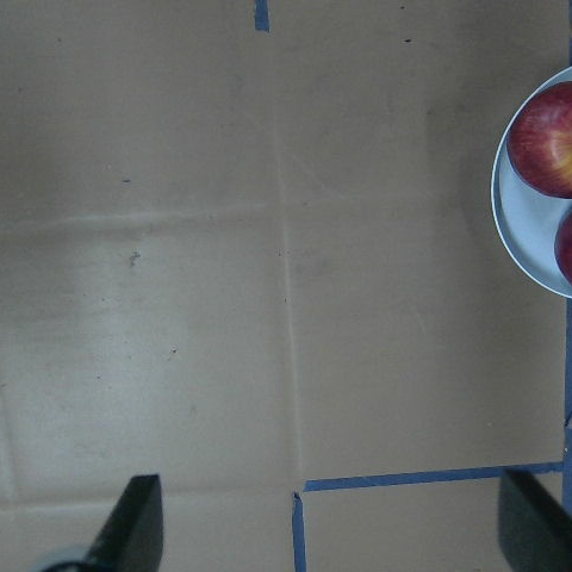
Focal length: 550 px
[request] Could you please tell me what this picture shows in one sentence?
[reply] It shows a brown, creased surface marked with strips of blue tape, with a pale plate of red fruit at the right edge and dark gripper fingers at the bottom.
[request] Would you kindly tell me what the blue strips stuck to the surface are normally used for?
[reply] Masking or marking off areas.
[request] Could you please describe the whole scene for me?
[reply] The camera looks down on a mostly empty brown surface that resembles cardboard or paper, with visible creases and a few small dark specks. Blue tape marks lines at the top, bottom and right, and a pale round dish holding red apples is partly cut off at the right edge. Two blurry, dark gripper fingers reach in from the bottom of the view.
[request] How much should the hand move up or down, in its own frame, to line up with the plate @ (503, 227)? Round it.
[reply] 0.08 m up.
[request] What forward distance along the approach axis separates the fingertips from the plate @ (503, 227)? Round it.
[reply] 0.27 m.
